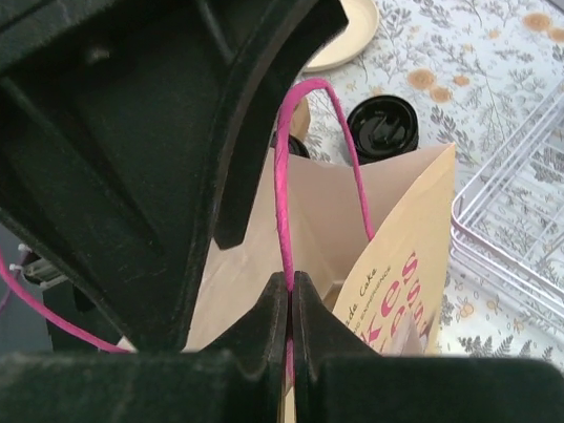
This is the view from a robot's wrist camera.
the surface at column 420, row 63 z distance from camera	614 millimeters
viewer distance to the surface at column 41, row 406	31 millimeters
the surface at column 551, row 246 z-depth	448 millimeters
the surface at column 57, row 339 camera depth	508 millimeters
depth to the surface at column 154, row 398	31 millimeters
measured depth of the surface at column 498, row 344	410 millimeters
range to the surface at column 370, row 50	645 millimeters
